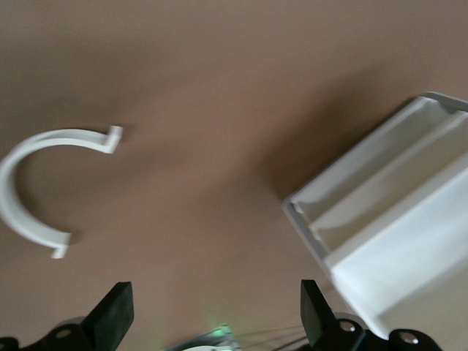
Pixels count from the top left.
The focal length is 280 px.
> Relative to the gripper's current aim, how far over and up or down is the curved white plastic clip at (13,212)?
Left by 25.3 cm, up by 0.8 cm.
> How much further along its pointing direction must the tool tip go to reach the level of the curved white plastic clip at (13,212)?
Roughly 16.8 cm.
